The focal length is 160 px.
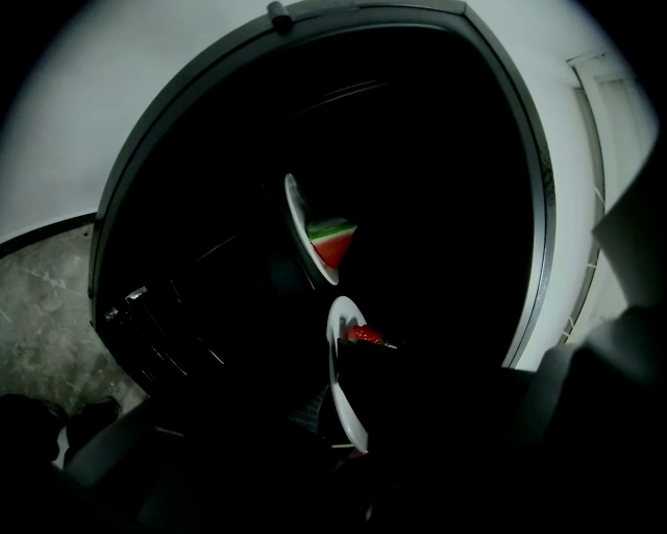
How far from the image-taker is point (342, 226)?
168mm

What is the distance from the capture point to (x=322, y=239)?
0.550 feet

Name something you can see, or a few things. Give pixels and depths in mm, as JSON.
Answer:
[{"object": "watermelon wedge", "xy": [334, 244], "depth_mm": 176}]

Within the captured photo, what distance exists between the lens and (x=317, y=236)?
16.7 cm

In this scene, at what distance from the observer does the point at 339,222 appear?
0.582ft
